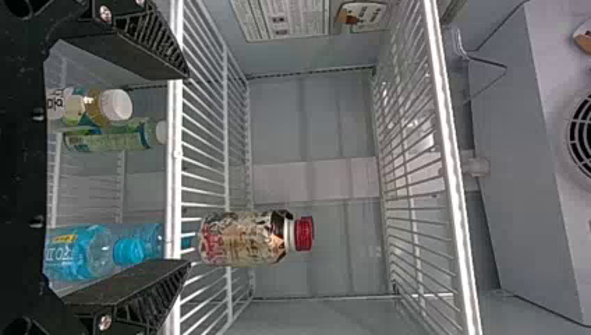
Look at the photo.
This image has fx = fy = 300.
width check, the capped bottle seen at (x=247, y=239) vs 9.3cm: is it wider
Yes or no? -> no
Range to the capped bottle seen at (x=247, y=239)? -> About 13.5in.
